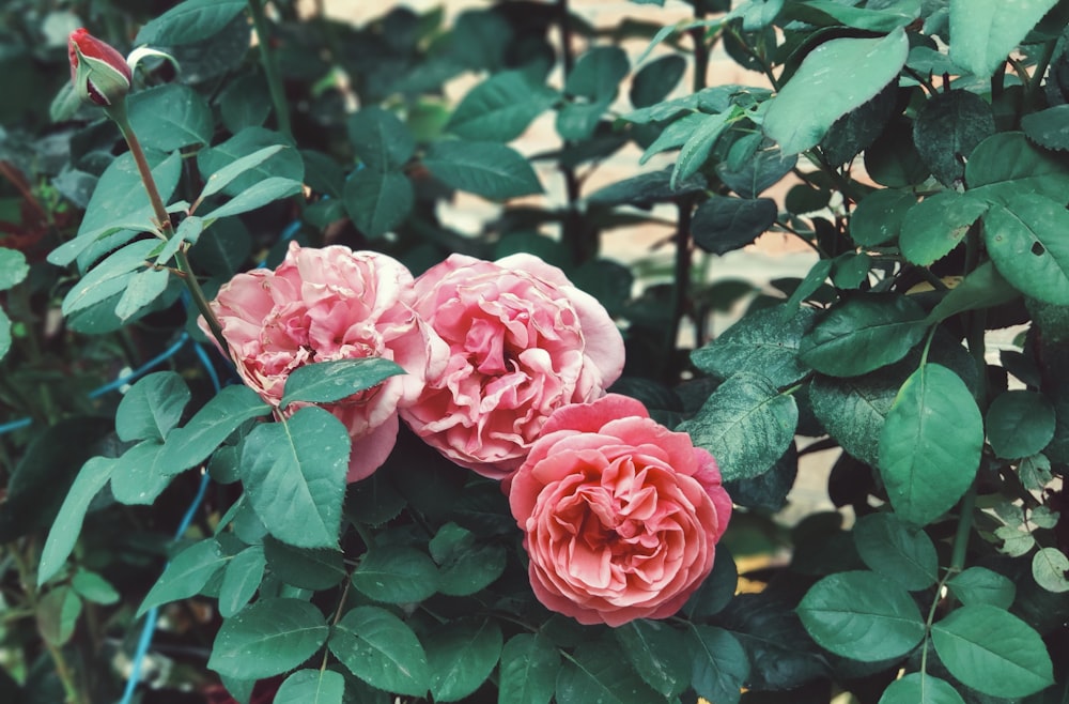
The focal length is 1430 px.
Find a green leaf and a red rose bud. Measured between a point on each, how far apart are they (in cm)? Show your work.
Green leaf: pixel (929, 445), depth ≈ 55.3 cm
Red rose bud: pixel (97, 70), depth ≈ 54.9 cm
Offset in the image plane ≈ 35.2 cm
Depth offset = 55.3 − 54.9 = 0.4 cm
Distance = √(offset in the image plane² + depth offset²) = √(35.2² + 0.4²) = 35.2 cm
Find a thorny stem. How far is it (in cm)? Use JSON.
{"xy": [165, 218], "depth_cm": 59.2}
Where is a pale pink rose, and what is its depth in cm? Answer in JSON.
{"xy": [332, 331], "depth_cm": 58.6}
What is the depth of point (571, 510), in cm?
57.6
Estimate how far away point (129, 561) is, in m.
0.871
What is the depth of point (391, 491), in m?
0.617
